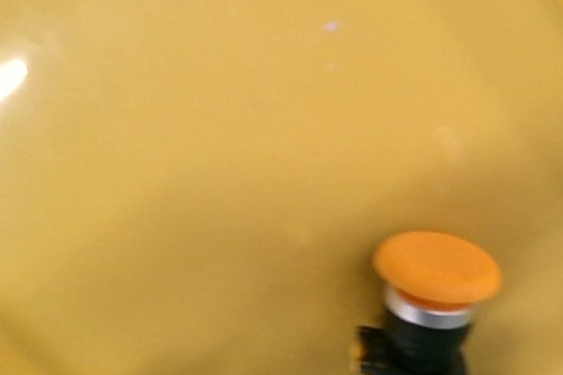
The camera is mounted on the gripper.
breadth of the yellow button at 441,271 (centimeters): 3.8
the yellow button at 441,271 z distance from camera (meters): 0.175
